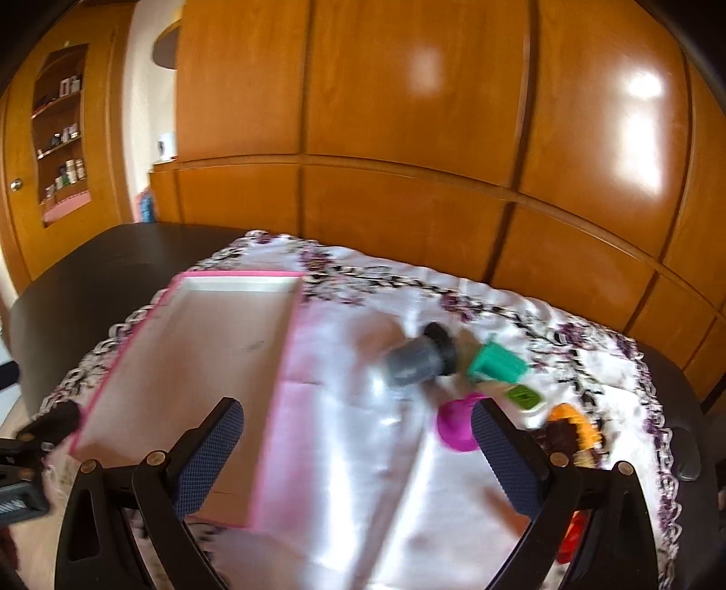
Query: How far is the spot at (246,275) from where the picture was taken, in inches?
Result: 13.9 in
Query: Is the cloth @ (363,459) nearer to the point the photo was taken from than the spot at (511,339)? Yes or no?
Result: yes
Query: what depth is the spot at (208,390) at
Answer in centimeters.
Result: 23.3 cm
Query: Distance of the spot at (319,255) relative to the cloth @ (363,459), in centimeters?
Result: 34.7 cm
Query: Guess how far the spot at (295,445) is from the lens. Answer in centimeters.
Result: 20.4 cm
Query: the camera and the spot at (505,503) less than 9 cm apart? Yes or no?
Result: no
